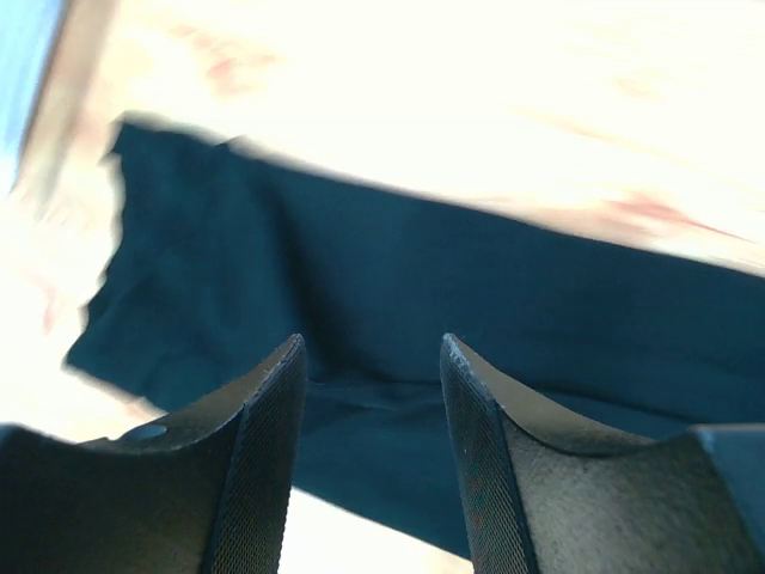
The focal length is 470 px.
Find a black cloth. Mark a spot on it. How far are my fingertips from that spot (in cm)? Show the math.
Where the fingertips would meet: at (373, 348), depth ~ 14.9 cm
Black cloth: at (245, 251), depth ~ 33.5 cm
Ahead = object depth - fingertip depth = 33.5 - 14.9 = 18.6 cm
Right of the fingertips ~ -9.4 cm
Down from the fingertips ~ -4.4 cm
Straight-line distance = sqrt(ahead**2 + right**2 + down**2) = sqrt(18.6**2 + (-9.4)**2 + (-4.4)**2) = 21.3 cm
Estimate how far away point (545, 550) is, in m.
0.07
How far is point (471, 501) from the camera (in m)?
0.10
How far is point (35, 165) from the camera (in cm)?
43.3
